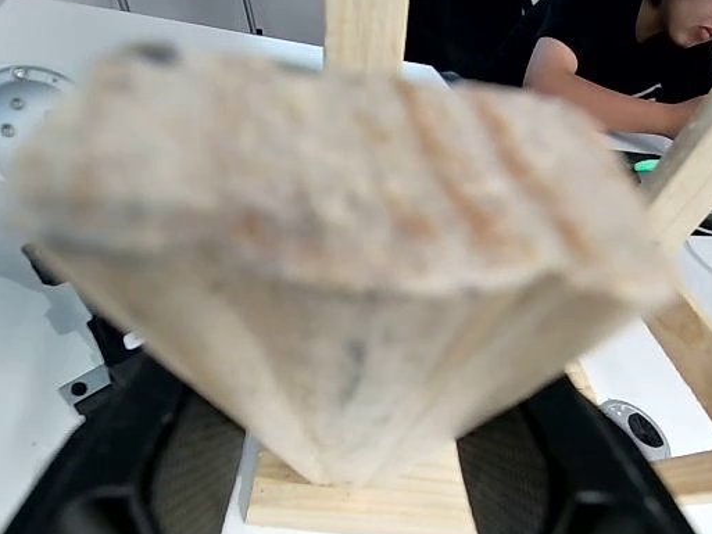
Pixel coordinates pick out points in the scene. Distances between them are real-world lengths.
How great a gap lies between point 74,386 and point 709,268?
1.875 feet

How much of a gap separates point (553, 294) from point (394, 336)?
0.068 feet

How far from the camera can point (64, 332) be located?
0.245 m

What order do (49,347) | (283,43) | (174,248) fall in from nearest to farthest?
(174,248)
(49,347)
(283,43)

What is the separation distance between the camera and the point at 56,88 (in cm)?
20.3

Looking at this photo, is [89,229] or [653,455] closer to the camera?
[89,229]

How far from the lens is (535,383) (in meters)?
0.064

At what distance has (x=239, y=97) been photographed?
0.065m

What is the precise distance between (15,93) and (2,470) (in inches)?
6.99

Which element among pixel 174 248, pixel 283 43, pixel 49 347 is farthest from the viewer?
pixel 283 43

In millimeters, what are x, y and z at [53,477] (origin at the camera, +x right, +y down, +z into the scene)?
(-40, 27, 51)

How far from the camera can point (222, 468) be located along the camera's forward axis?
0.072 meters

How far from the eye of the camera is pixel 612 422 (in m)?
0.063

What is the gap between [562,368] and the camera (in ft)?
0.209

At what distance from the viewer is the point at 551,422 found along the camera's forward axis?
0.202 feet

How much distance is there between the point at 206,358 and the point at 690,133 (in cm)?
12.8

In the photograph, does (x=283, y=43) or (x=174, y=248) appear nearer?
(x=174, y=248)

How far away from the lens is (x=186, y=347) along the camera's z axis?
0.055 meters

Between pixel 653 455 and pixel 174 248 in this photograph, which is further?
pixel 653 455

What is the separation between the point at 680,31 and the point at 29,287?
1.101m

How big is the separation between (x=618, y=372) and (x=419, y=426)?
1.016 ft

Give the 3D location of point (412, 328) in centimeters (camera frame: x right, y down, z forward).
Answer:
(0.7, 0.8, 5.1)

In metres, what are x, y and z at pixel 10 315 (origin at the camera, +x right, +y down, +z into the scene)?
(-0.210, 0.029, 0.246)
